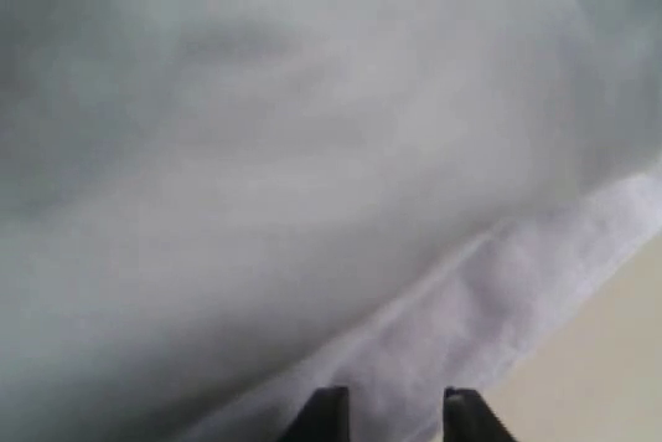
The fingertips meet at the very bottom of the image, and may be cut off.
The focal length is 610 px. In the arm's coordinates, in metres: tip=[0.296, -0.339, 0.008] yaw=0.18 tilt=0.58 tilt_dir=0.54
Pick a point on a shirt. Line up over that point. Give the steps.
Shirt: pixel (373, 188)
Where the gripper would land: (350, 397)
Offset right in the picture ≈ 0.007 m
Offset up in the picture ≈ 0.048 m
Picture right, in the arm's axes = (cos(yaw), sin(yaw)) = (cos(0.18), sin(0.18)) = (0.984, 0.179)
Picture up, in the arm's axes = (-sin(yaw), cos(yaw)) = (-0.179, 0.984)
Move = offset right * picture right + offset up * picture up = 0.007 * (0.984, 0.179) + 0.048 * (-0.179, 0.984) = (-0.002, 0.048) m
New position = tip + move = (0.296, -0.339) + (-0.002, 0.048) = (0.294, -0.291) m
Distance to move = sqrt((-0.002)^2 + 0.048^2) = 0.048 m
Lined up already (within 0.02 m)? 0.048 >= 0.02, so no
